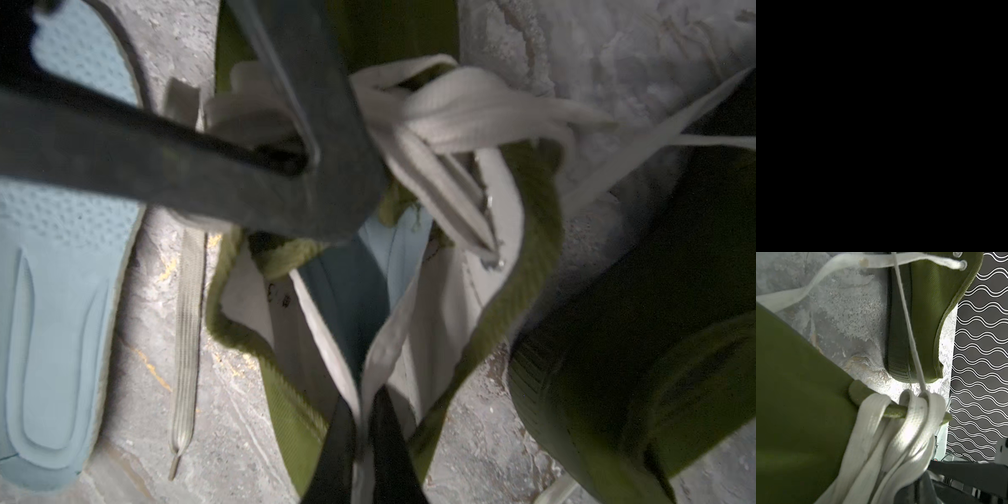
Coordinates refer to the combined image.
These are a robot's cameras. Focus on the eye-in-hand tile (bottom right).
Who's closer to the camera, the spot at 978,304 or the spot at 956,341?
the spot at 978,304
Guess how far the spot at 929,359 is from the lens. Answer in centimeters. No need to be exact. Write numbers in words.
eighteen centimetres
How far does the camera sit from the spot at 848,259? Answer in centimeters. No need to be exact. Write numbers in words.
fifteen centimetres
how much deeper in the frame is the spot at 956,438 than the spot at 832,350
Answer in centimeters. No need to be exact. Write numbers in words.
fifty-seven centimetres
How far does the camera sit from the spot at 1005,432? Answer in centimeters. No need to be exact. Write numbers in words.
fifty-nine centimetres
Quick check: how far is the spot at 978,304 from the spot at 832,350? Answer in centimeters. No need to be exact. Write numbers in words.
fifty-one centimetres
